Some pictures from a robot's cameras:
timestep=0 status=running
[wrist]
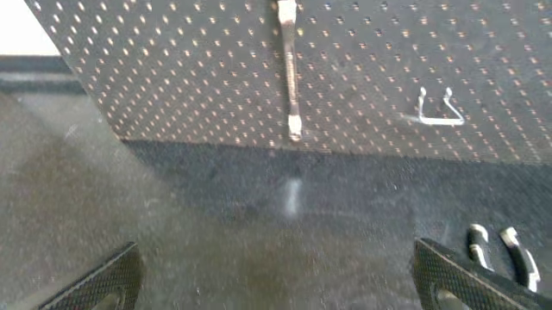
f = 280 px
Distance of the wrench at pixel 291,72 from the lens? About 31.8 centimetres.
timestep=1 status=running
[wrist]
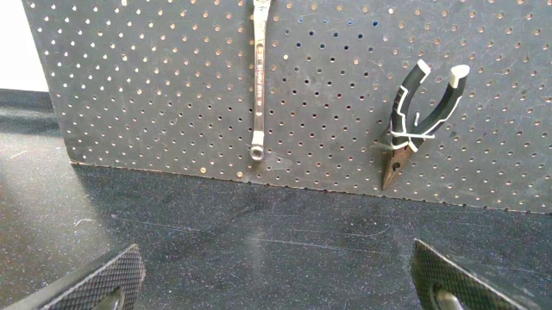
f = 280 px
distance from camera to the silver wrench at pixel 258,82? About 32.1 centimetres.
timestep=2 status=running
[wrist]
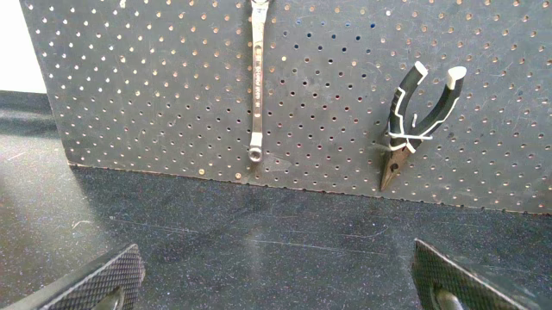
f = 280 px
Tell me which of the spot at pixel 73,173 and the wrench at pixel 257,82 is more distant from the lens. The spot at pixel 73,173.
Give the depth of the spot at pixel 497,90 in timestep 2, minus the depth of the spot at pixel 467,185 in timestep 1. -5.1 centimetres.
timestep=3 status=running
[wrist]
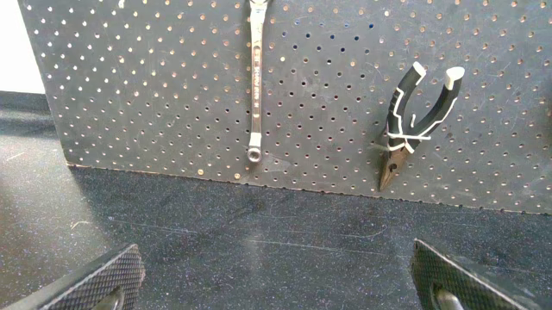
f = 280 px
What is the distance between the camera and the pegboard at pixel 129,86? About 35.1 centimetres.
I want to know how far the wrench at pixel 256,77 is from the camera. About 31.8 centimetres.
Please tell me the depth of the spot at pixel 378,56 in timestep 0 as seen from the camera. About 29.2 centimetres.
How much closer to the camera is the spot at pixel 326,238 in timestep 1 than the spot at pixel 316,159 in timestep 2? 5.5 centimetres.
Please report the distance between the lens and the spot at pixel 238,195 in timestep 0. About 38.7 centimetres.
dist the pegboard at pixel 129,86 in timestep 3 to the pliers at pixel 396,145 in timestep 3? About 32.9 centimetres.
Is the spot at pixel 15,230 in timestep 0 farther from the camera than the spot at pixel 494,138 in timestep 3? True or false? True.
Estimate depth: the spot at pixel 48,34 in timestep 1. About 33.7 centimetres.
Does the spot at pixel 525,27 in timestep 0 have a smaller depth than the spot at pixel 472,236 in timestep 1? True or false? True.
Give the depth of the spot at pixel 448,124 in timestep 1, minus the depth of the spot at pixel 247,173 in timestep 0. -8.6 centimetres.
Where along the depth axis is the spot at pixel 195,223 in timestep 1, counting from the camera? About 32.2 centimetres.
